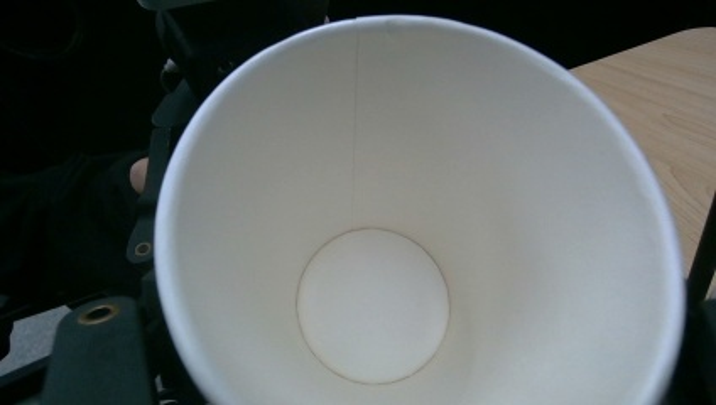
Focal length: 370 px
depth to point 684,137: 12.2in.
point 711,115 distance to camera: 12.7in.
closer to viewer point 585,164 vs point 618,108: Point 585,164.
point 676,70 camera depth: 15.8in.
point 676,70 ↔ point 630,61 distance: 2.2in.
